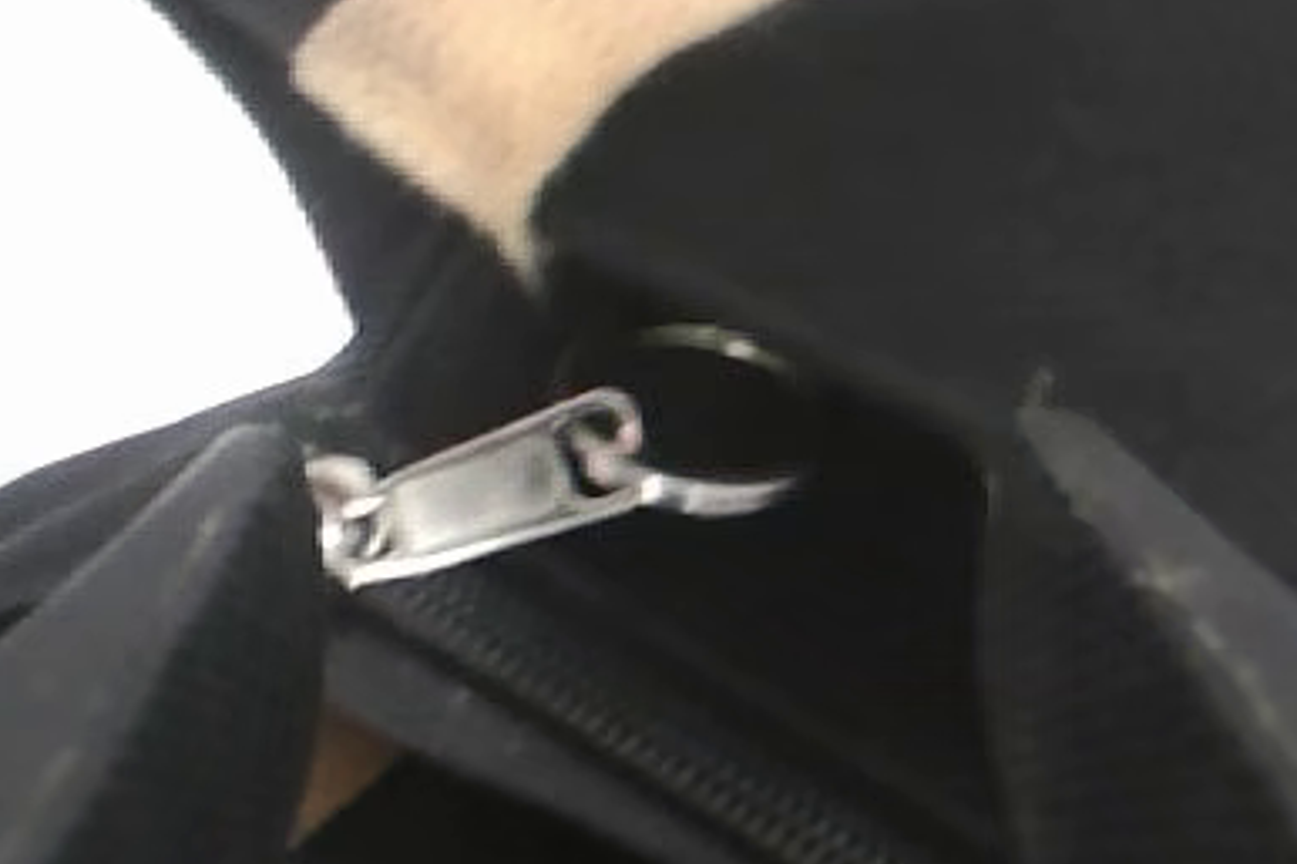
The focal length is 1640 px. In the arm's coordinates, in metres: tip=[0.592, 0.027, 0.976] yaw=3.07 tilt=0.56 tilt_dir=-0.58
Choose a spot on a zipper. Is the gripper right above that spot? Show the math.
Zipper: at (734, 764)
Where the gripper would land: (765, 477)
Offset right in the image ≈ 0.002 m
Offset up in the image ≈ -0.021 m
Image right, in the arm's axes = (cos(yaw), sin(yaw)) = (cos(3.07), sin(3.07)) = (-0.997, 0.072)
Image up, in the arm's axes = (-sin(yaw), cos(yaw)) = (-0.072, -0.997)
Move = offset right · image right + offset up · image up = 0.002 · (-0.997, 0.072) + (-0.021) · (-0.072, -0.997) = (0.000, 0.021) m
Goal = tip + move = (0.592, 0.027) + (0.000, 0.021) = (0.592, 0.048) m
Distance to move = √(0.000² + 0.021²) = 0.021 m
Lined up (within 0.02 m)? 0.021 ≥ 0.02, so no
